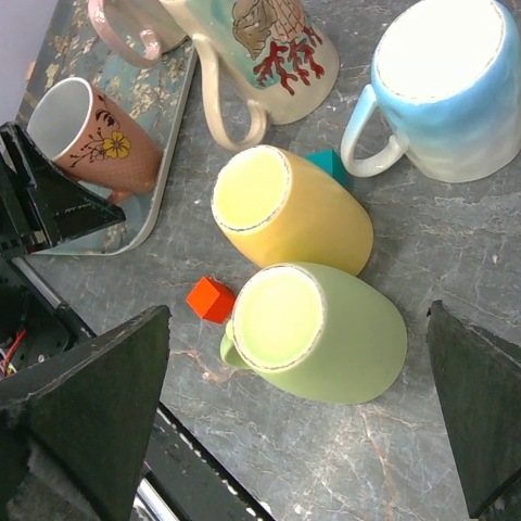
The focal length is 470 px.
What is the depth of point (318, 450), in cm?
31.6
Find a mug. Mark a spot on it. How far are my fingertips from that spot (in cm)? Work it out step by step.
Where the fingertips would meet: at (297, 315), depth ≈ 15.0 cm
Mug: at (316, 331), depth ≈ 22.9 cm
Ahead = object depth - fingertip depth = 22.9 - 15.0 = 7.9 cm
Right of the fingertips ≈ 0.8 cm
Down from the fingertips ≈ 1.7 cm
Total distance = √(ahead² + right² + down²) = √(7.9² + 0.8² + 1.7²) = 8.1 cm
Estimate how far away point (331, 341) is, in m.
0.234
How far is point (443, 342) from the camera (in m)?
0.133
